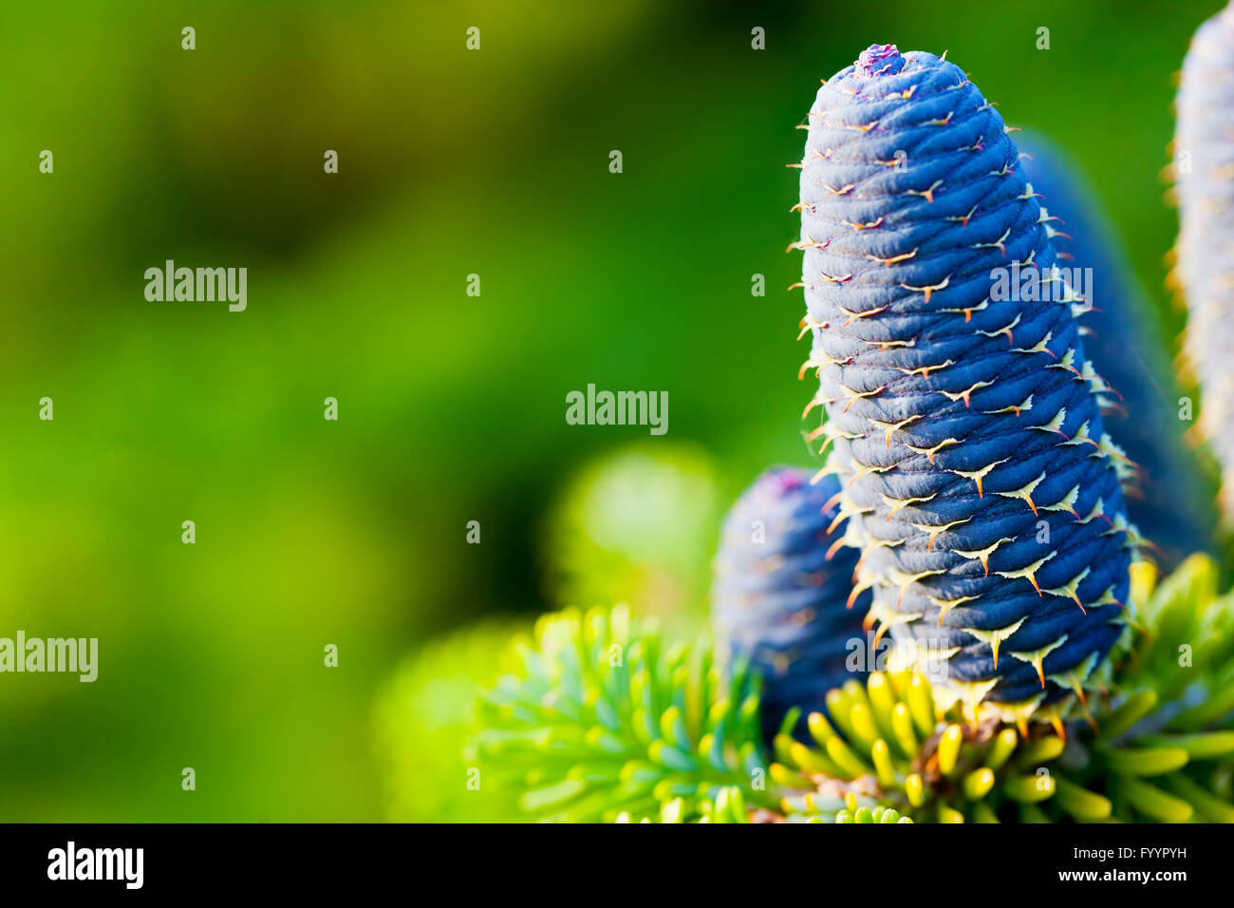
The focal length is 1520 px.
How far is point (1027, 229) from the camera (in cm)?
14.1
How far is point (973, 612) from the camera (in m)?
0.147
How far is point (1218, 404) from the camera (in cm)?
17.7
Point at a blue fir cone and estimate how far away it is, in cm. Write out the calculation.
Position in the image: (959, 390)
Opposite edges: (875, 49), (1033, 707)
Size in the image = √((1033 − 875)² + (707 − 49)²) = 677 px
Physical size ≈ 6.3 cm
Depth = focal length × physical size ÷ size in the image = 1520 × 6.3 ÷ 677 = 14.1 cm
